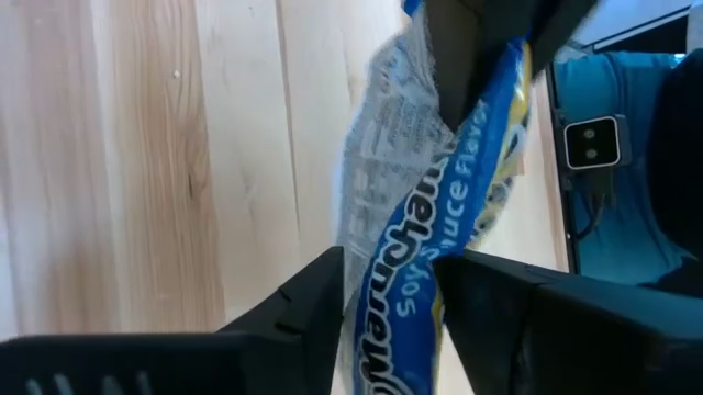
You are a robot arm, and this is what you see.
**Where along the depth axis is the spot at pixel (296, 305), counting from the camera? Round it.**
roughly 7 centimetres

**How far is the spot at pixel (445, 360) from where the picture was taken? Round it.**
roughly 25 centimetres

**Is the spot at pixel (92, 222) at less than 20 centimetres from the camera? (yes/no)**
yes

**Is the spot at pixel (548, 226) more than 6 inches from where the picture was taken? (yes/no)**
yes

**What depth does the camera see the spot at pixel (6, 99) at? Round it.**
roughly 14 centimetres

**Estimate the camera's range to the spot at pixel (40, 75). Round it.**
roughly 15 centimetres

